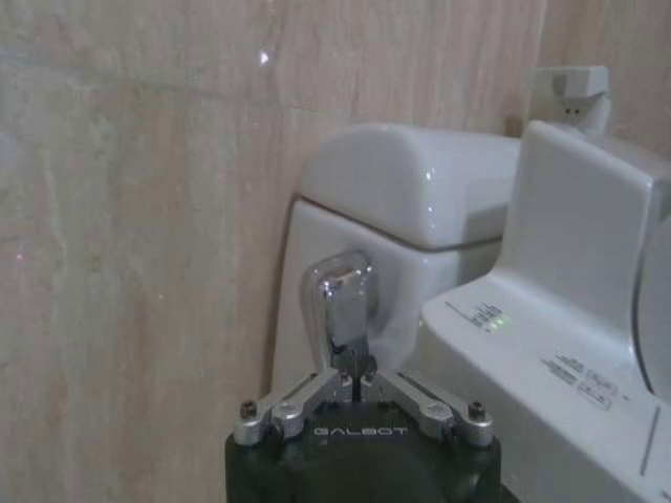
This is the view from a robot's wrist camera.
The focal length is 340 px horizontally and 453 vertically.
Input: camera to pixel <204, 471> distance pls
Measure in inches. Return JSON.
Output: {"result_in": 12.7}
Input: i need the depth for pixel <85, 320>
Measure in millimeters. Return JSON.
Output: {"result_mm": 238}
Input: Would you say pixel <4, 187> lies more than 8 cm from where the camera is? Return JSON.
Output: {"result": true}
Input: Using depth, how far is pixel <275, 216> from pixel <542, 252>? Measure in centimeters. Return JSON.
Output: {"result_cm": 23.1}
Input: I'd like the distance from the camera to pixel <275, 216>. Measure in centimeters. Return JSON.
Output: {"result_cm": 33.7}
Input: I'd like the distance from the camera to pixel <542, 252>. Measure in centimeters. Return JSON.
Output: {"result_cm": 19.9}
